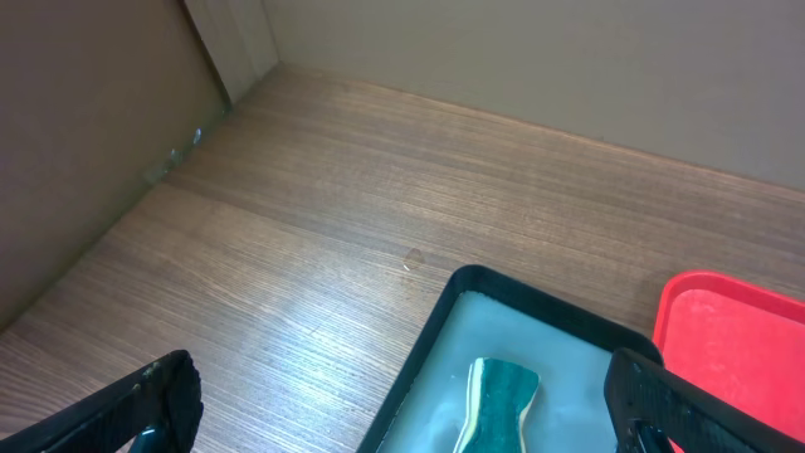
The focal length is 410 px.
Which way should I jog the tool to line it up with the tray located at (x=731, y=325), left or right? -> right
how far ahead along the gripper direction is the tray located at (x=731, y=325) -> 0.229 metres
